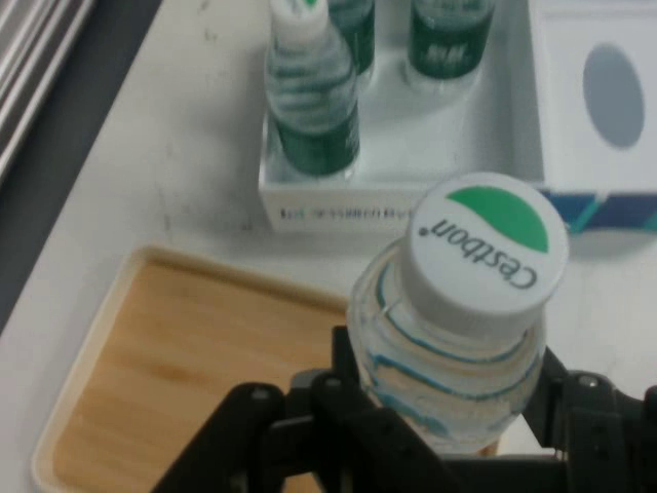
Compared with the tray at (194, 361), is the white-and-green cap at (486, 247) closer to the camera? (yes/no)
Yes.
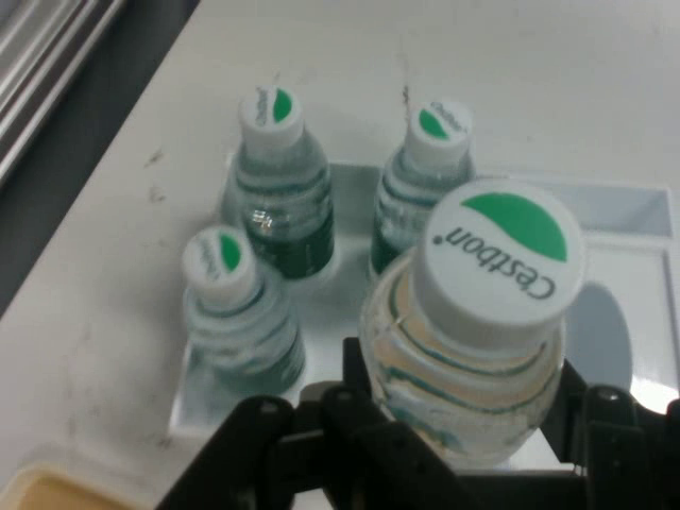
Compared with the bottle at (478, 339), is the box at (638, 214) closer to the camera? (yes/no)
No.
